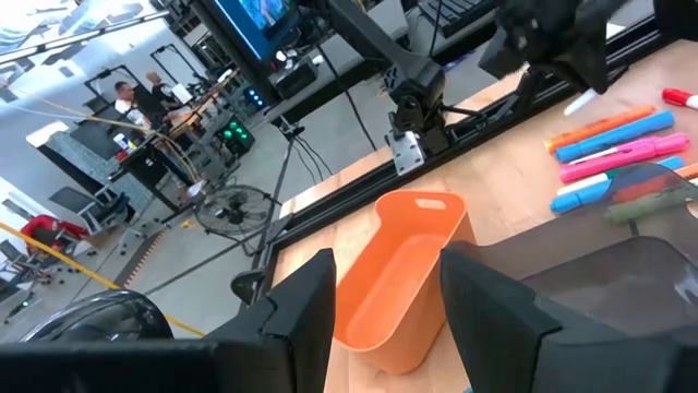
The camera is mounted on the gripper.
the surface at (347, 149) vs the distant orange bin at (404, 272) farther: The surface at (347, 149)
closer to camera (the surface at (125, 68) vs the surface at (350, 361)): The surface at (350, 361)
estimated depth of the surface at (551, 233): 1.1 ft
depth reading for the surface at (51, 50): 13.8 ft
the surface at (164, 248) z-depth: 13.4 ft
